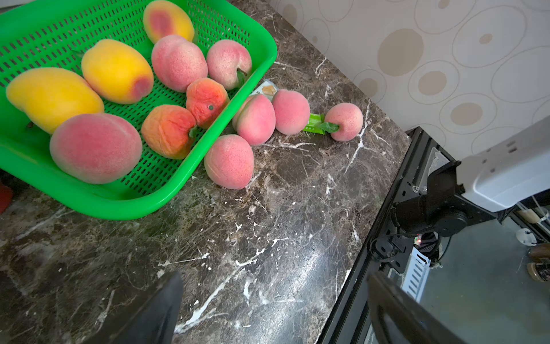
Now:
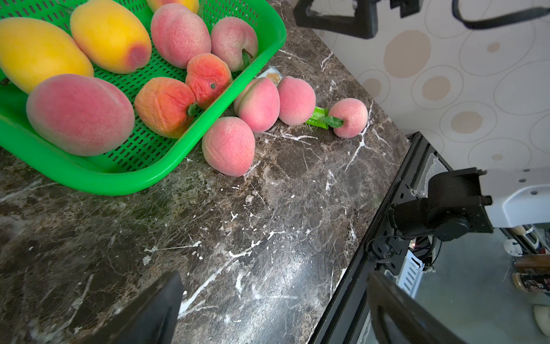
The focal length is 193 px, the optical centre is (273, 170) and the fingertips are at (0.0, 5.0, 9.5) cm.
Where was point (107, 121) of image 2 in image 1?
[118, 152]
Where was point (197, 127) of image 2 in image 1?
[199, 148]
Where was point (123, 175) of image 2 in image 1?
[135, 201]
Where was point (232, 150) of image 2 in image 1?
[231, 166]
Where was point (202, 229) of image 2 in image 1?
[209, 241]
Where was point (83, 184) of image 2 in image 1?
[99, 212]
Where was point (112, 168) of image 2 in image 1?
[125, 191]
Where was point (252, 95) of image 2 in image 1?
[247, 112]
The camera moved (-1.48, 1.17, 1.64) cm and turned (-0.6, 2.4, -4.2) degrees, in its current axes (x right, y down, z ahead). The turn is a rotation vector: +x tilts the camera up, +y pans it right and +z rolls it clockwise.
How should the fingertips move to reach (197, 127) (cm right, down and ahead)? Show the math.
In image 1: (199, 148)
Lens distortion: small, but non-square pixels can throw off triangulation
Depth ≈ 20.5 cm
Right of the camera ≈ -8.0 cm
Down from the camera ≈ -4.3 cm
Offset = (right, down, depth) - fingertips = (-8.0, -4.3, 20.5) - (0.0, 5.0, 9.5) = (-8.0, -9.3, 11.0) cm
If I closed now, would that point be between the fingertips? no
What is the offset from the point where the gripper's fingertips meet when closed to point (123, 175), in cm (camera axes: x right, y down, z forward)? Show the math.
In image 1: (135, 201)
Lens distortion: small, but non-square pixels can throw off triangulation
Depth ≈ 16.4 cm
Right of the camera = (x - centre x) * depth / focal length = (123 - 273) * 16.4 / 193 = -12.7 cm
Down from the camera = (y - centre y) * depth / focal length = (175 - 170) * 16.4 / 193 = 0.4 cm
Offset = (right, down, depth) - fingertips = (-12.7, 0.4, 16.4) - (0.0, 5.0, 9.5) = (-12.7, -4.6, 6.9) cm
If I closed now, would that point be between the fingertips? no
